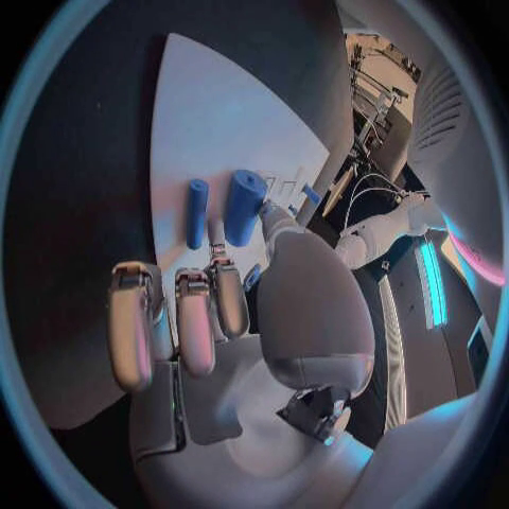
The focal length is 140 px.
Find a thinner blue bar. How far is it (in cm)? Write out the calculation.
Location: (197, 212)
Edges: (185, 214), (206, 215)
Apparent size = √((206 − 185)² + (215 − 214)²) = 21 px
True size ≈ 1.6 cm
Distance = focal length × true size ÷ apparent size = 140 × 1.6 ÷ 21 = 10.7 cm
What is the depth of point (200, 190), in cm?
9.2
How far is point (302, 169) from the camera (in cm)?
23.4
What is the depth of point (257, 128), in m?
0.11
